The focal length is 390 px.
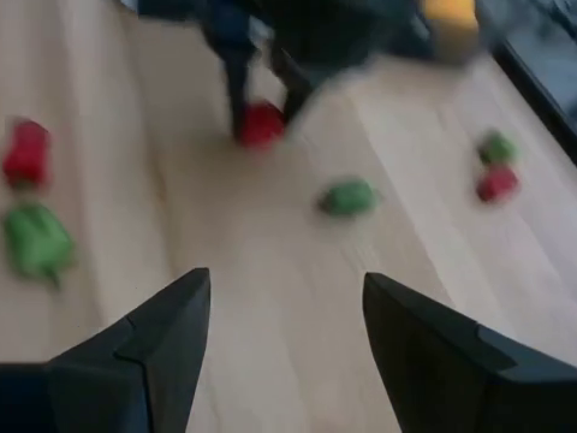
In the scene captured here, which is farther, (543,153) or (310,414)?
(543,153)

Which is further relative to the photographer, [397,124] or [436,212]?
[397,124]

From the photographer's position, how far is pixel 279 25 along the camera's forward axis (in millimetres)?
221

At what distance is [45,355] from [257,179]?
0.17 meters

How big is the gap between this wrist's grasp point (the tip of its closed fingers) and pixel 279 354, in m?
0.12

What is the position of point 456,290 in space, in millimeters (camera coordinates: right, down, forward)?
(125, 56, 304)

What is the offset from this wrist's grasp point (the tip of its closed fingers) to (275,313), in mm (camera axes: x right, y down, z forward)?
(-9, 38, 120)

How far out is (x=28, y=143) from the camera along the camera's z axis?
0.19 m

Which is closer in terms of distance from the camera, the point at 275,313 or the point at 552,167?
the point at 275,313

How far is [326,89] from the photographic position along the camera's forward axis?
1.196 feet

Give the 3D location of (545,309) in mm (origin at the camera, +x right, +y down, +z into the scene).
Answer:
(209, 77, 336)

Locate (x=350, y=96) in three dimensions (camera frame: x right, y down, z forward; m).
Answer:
(0.057, -0.112, 0.375)

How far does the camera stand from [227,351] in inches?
8.13

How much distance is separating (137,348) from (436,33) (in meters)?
0.48

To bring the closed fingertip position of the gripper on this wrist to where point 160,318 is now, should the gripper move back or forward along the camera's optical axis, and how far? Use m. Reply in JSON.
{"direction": "back", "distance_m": 0.037}

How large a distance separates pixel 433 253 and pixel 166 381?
0.922 feet

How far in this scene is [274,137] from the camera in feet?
0.93

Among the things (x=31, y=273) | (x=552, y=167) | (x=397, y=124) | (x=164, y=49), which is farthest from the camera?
(x=552, y=167)

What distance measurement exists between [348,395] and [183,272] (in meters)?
0.12

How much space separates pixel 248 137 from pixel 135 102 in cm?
8.2

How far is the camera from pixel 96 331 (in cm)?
18.3

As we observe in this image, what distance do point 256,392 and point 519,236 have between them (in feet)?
0.97

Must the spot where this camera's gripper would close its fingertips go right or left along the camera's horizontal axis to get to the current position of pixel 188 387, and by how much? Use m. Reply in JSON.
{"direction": "left", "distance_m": 0.022}

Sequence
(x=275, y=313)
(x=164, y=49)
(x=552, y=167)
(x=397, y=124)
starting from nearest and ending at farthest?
1. (x=275, y=313)
2. (x=164, y=49)
3. (x=397, y=124)
4. (x=552, y=167)

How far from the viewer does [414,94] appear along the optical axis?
1.394 ft

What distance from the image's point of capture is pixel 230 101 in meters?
0.26

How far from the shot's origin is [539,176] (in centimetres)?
44.8
